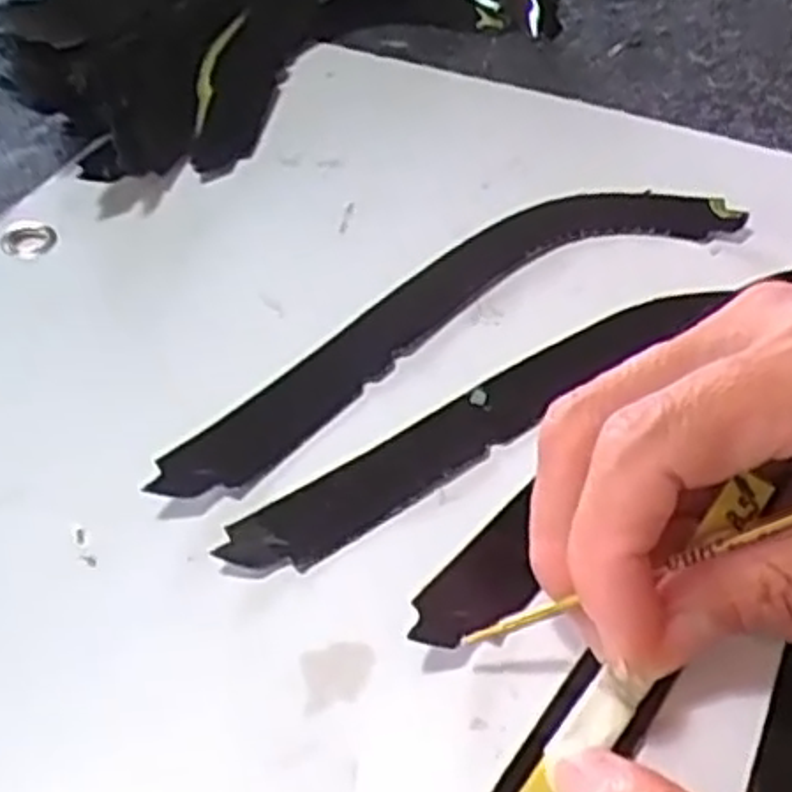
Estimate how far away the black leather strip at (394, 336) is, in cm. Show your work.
Edges: (145, 486), (707, 196)
Real span ≈ 18.4 cm
Apparent span = √((707 − 145)² + (486 − 196)²) = 632 px
Focal length ≈ 1000 px
Distance = focal length × real span / apparent span = 1000 × 18.4 / 632 = 29.1 cm
